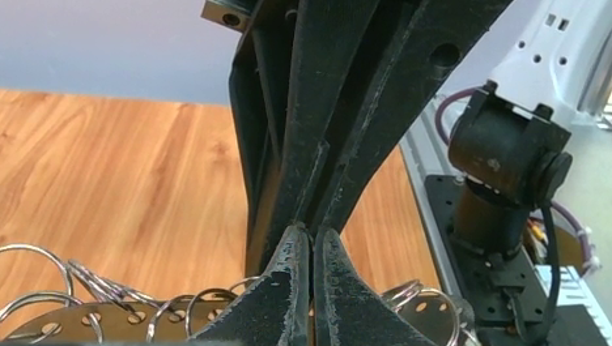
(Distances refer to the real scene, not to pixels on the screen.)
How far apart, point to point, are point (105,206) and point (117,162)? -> Roughly 7.2cm.
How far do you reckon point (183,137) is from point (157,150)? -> Roughly 3.7cm.
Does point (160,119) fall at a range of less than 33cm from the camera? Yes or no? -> No.
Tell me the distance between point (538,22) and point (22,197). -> Roughly 46.7cm.
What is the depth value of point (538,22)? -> Roughly 42.8cm.
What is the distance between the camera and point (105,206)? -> Roughly 52.0cm.
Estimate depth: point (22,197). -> Roughly 52.0cm.
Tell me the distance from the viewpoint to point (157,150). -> Roughly 60.4cm.
